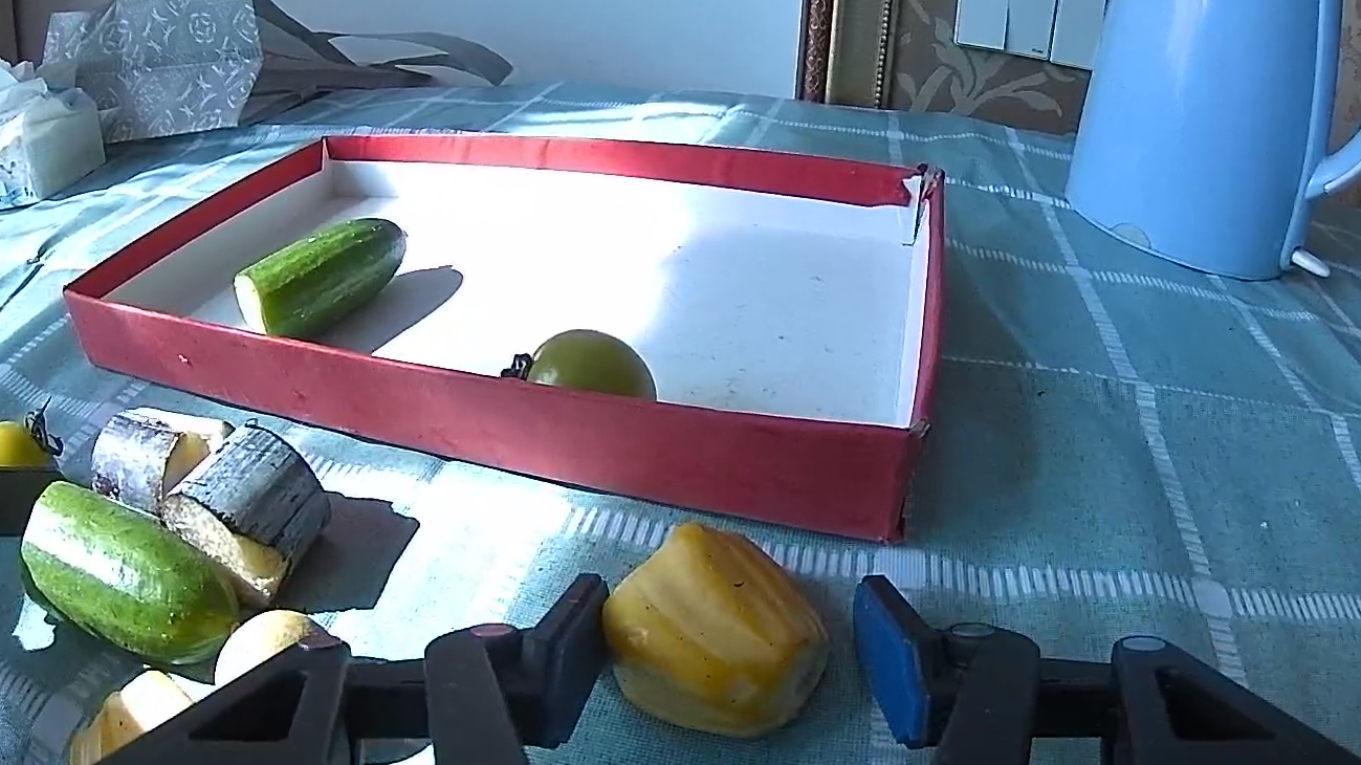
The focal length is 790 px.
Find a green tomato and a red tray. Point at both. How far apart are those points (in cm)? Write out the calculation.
Green tomato: at (593, 362), depth ≈ 19.6 cm
Red tray: at (488, 403), depth ≈ 18.8 cm
Offset across the image ≈ 2.7 cm
Depth offset = 19.6 − 18.8 = 0.8 cm
Total distance = √(offset across the image² + depth offset²) = √(2.7² + 0.8²) = 2.8 cm
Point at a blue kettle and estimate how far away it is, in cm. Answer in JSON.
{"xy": [1233, 62], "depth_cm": 31.9}
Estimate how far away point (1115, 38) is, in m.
0.375
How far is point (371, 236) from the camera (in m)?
0.264
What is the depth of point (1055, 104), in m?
0.625
